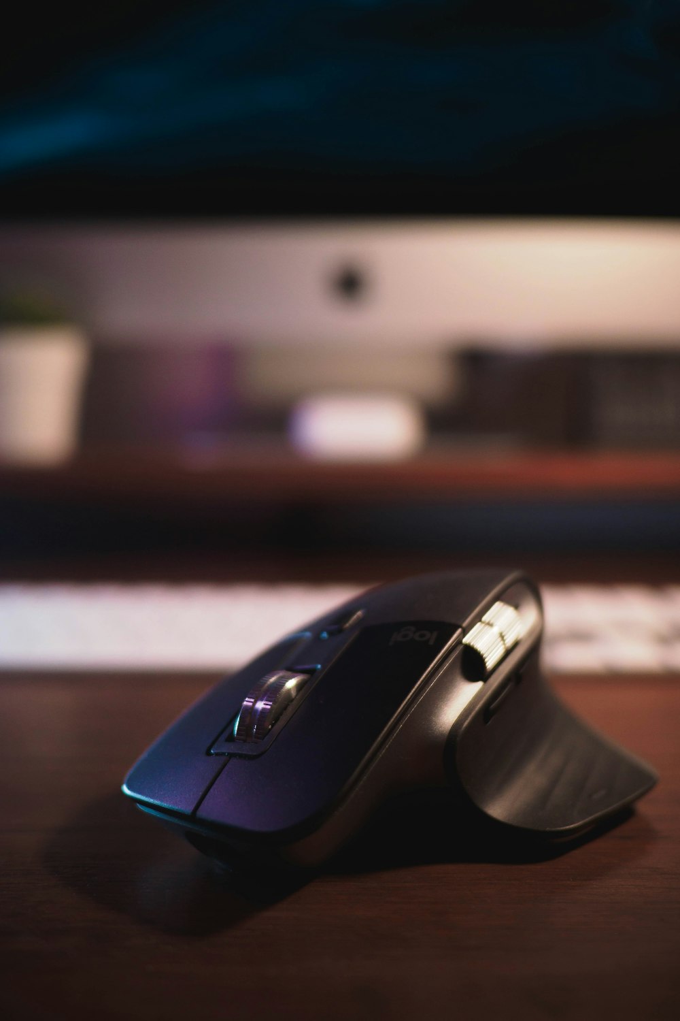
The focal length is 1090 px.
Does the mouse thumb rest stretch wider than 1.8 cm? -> yep
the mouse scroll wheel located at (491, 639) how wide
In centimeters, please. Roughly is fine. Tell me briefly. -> Probably around 1 cm.
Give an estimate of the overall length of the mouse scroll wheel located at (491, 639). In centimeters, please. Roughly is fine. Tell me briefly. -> I make the mouse scroll wheel located at (491, 639) about 2 cm.
